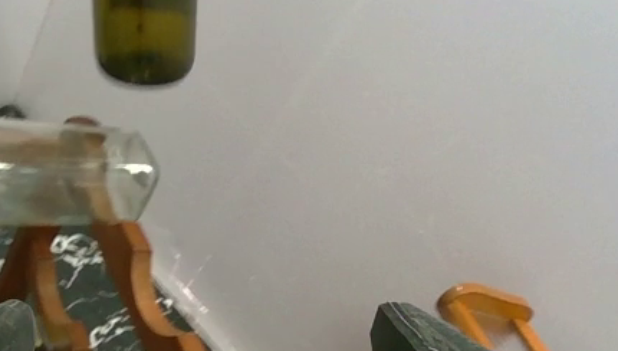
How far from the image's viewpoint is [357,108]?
2.210 feet

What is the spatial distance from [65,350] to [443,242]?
1.249 ft

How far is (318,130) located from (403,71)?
0.360 feet

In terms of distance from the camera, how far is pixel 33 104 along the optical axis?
0.898 metres

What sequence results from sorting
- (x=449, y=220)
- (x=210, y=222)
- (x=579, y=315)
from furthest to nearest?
(x=210, y=222)
(x=449, y=220)
(x=579, y=315)

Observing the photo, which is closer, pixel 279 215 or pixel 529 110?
pixel 529 110

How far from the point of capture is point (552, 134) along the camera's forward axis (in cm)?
59.1

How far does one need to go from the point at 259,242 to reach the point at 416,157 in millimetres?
213

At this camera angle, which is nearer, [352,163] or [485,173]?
[485,173]

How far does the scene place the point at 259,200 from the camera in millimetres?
737

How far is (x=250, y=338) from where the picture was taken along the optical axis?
75.7 centimetres

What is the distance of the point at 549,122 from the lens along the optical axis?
0.592m

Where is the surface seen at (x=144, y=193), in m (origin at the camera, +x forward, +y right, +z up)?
(0.415, -0.112, -0.012)

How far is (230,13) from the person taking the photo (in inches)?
28.76

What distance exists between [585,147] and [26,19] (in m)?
0.704

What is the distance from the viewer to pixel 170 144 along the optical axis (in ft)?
2.591

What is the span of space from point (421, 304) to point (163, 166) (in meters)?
0.367

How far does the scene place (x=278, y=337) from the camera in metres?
0.740

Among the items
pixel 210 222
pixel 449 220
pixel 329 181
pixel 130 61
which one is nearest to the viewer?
pixel 130 61

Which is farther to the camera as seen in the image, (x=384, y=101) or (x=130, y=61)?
(x=384, y=101)

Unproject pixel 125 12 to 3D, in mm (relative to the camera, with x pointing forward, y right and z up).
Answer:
(425, -125, 111)

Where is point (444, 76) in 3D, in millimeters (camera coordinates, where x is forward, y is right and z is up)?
(631, 128, 93)

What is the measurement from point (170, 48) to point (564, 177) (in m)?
0.368
